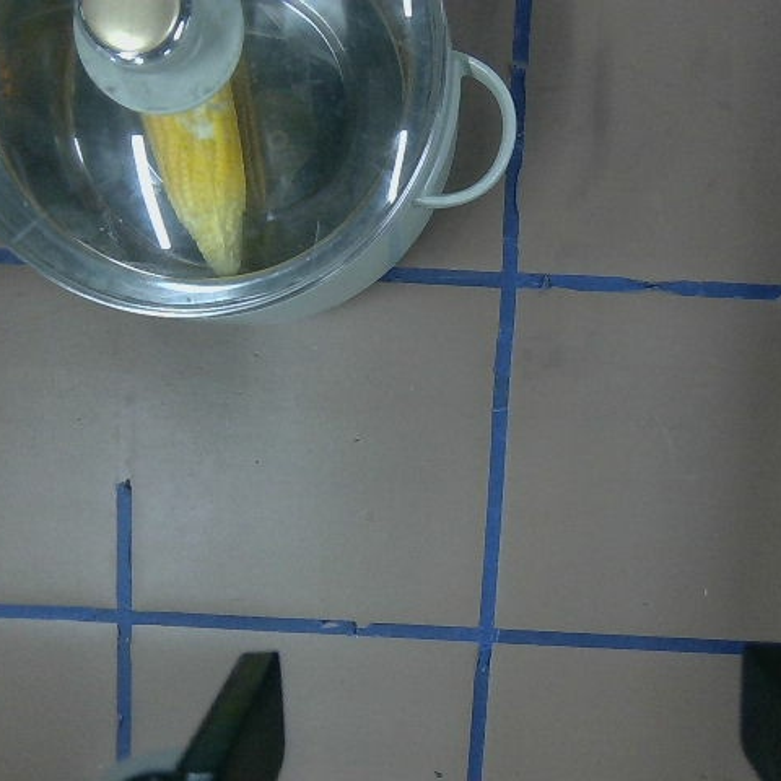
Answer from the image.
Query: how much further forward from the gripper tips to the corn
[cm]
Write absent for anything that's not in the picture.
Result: around 25.2 centimeters
